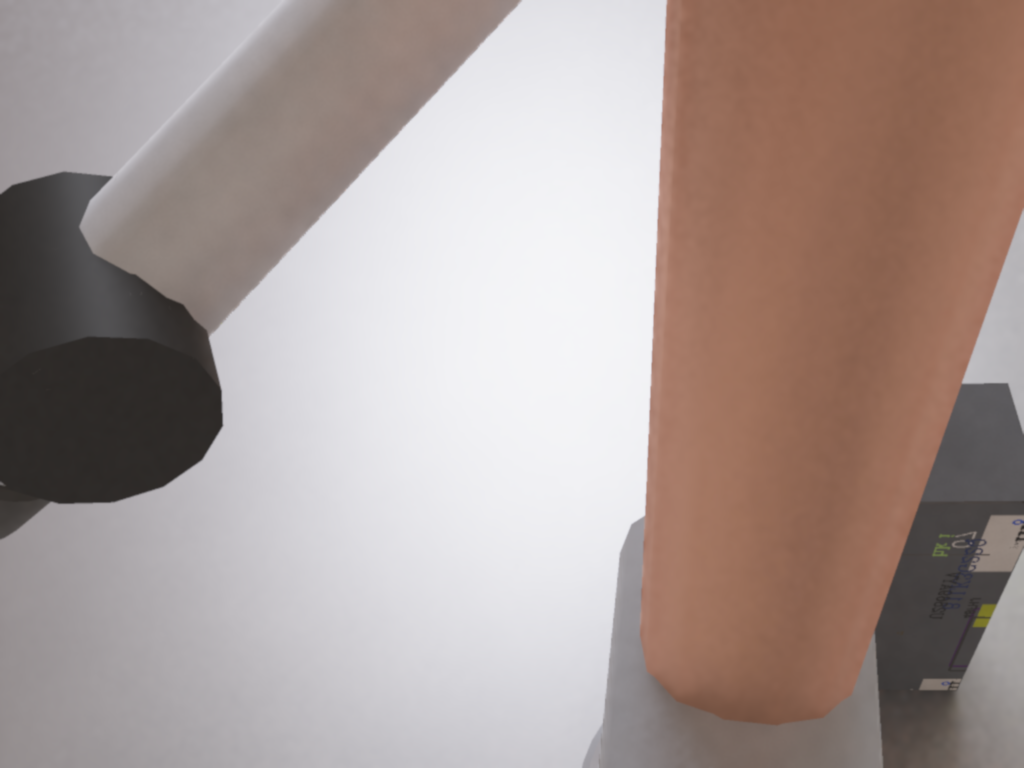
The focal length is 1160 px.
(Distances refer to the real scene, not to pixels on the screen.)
<question>how far apart the point at (712, 475) and the point at (805, 84)
A rough figure will do. Write numbers in words.</question>
<answer>Twelve centimetres.</answer>
<question>Quick one: the point at (573, 371) nearer the lens than the point at (125, 298)? Yes or no?</question>
<answer>No.</answer>
<question>Of the point at (160, 398) and the point at (981, 592), which has the smaller depth?</question>
<answer>The point at (160, 398).</answer>
<question>In the actual world, the point at (879, 403) is how far from the point at (125, 298)? A rough figure will do. Write numbers in words.</question>
<answer>Nineteen centimetres.</answer>
<question>Please give distance of the point at (573, 371) from the point at (160, 398). A rough figure will do. Write numbers in words.</question>
<answer>Forty-six centimetres.</answer>
